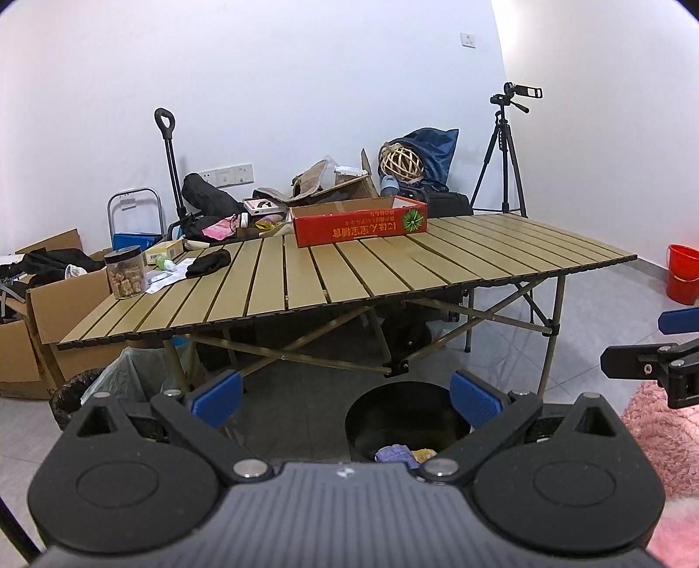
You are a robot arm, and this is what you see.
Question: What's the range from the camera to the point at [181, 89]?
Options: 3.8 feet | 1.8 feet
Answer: 3.8 feet

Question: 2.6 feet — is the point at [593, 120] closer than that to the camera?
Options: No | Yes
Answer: No

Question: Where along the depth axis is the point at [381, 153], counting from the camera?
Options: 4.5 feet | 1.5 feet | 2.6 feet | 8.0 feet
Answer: 4.5 feet

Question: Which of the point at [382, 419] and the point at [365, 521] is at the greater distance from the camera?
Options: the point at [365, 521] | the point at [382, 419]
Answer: the point at [382, 419]

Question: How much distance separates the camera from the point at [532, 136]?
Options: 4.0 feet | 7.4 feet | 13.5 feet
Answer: 7.4 feet

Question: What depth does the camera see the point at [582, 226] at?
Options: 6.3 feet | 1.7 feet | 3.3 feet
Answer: 6.3 feet

